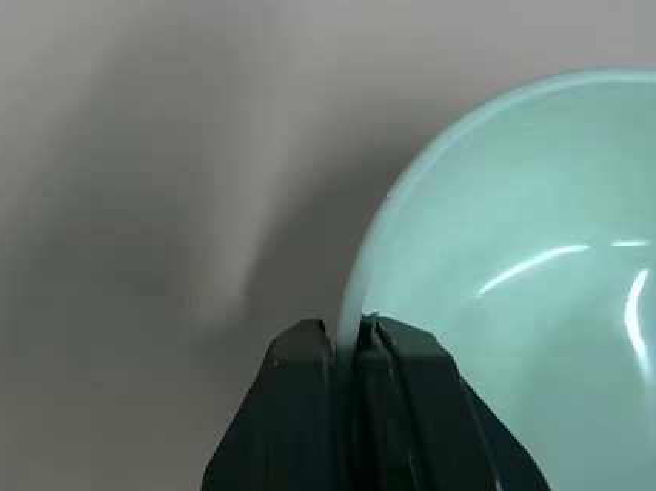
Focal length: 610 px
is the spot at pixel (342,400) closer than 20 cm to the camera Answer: Yes
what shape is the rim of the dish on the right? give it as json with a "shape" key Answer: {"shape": "round"}
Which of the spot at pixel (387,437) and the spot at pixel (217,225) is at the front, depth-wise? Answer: spot at pixel (387,437)
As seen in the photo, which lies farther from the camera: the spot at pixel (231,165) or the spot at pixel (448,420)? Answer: spot at pixel (231,165)
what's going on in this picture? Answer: a black gripper has its fingers on either side of the rim of a shiny pale green bowl, which is over a plain grey surface with soft shadows.
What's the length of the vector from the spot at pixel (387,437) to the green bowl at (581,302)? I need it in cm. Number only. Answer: 8.8
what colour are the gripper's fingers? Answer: black
